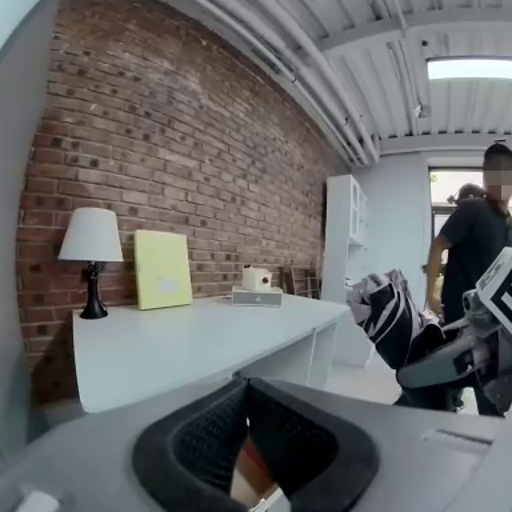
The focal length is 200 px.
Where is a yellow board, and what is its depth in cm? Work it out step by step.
Pixel: (163, 268)
Edge pixels: (135, 270), (189, 265)
Size in pixels = √((189 − 135)² + (270 − 265)²) = 54 px
Physical size ≈ 23.1 cm
Depth = focal length × physical size ÷ size in pixels = 200 × 23.1 ÷ 54 = 85.6 cm
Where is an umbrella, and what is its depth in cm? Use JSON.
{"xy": [387, 318], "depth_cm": 20.2}
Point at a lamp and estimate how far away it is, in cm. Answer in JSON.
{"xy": [92, 256], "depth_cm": 51.4}
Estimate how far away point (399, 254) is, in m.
2.383
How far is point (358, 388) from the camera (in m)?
1.455
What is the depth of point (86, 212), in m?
0.511
